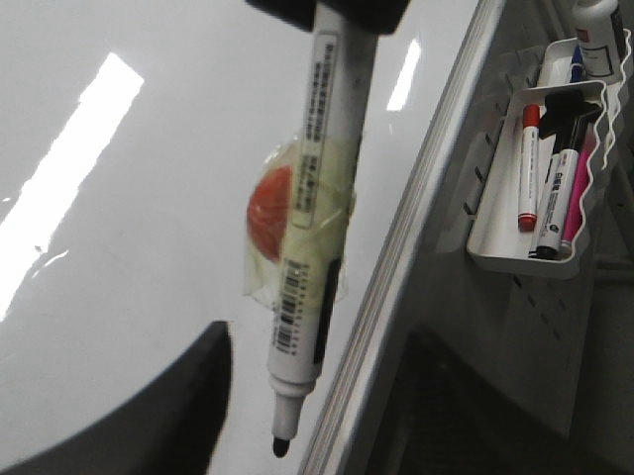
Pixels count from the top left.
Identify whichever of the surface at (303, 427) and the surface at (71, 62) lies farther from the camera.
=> The surface at (71, 62).
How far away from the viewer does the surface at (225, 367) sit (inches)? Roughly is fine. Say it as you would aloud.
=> Four inches.
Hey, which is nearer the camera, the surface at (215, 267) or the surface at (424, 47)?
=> The surface at (215, 267).
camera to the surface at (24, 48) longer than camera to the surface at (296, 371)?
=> Yes.
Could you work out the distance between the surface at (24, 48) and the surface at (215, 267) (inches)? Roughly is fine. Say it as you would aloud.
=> Seven inches.
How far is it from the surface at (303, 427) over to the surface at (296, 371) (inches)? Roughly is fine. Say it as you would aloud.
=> Five inches.
